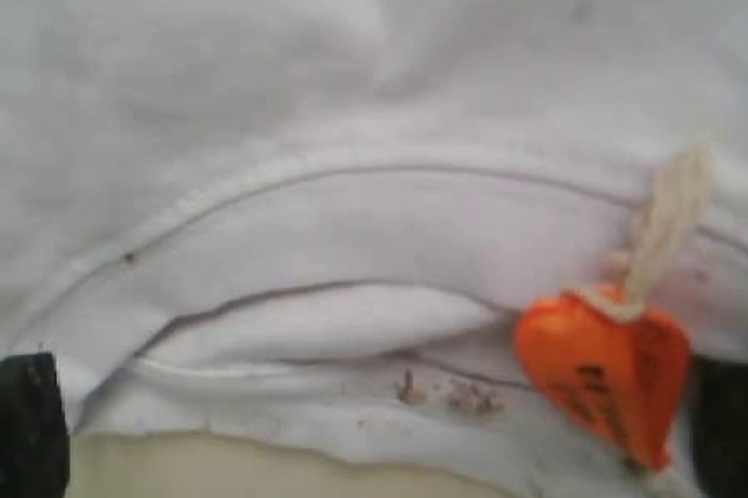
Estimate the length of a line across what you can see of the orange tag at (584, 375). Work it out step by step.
True span: about 2.1 cm
Endpoints: (522, 362), (680, 395)
Span in the image = sqrt((680 - 522)^2 + (395 - 362)^2) = 161 px
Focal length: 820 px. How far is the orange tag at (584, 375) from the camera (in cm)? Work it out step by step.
Depth = focal length * true span / span in the image = 820 * 2.1 / 161 = 10.7 cm
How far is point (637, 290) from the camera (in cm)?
10.6
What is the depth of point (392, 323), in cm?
12.3
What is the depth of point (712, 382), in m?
0.11
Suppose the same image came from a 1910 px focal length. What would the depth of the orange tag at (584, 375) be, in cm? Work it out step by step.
Depth = focal length * true span / span in the image = 1910 * 2.1 / 161 = 24.9 cm
